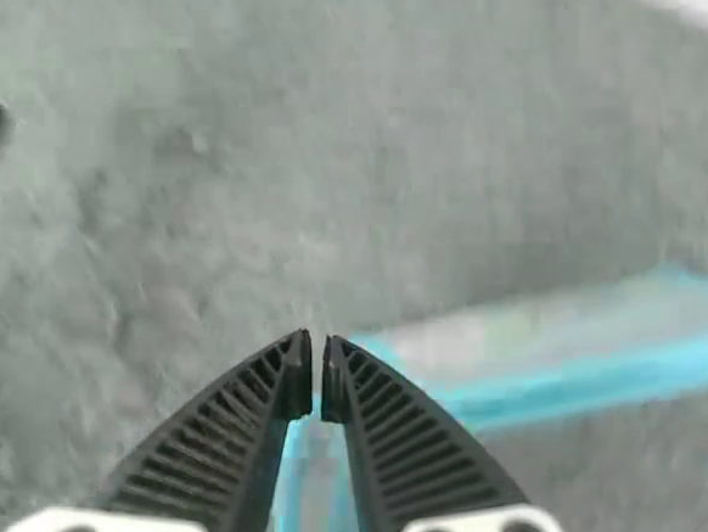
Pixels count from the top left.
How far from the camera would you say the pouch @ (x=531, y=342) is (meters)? 0.349 meters
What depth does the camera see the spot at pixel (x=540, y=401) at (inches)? 13.5 inches
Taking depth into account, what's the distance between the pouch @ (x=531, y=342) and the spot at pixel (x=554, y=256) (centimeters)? 6.0 centimeters
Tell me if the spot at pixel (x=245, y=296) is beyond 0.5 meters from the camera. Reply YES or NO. NO
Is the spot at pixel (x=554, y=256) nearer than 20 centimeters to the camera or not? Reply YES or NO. NO
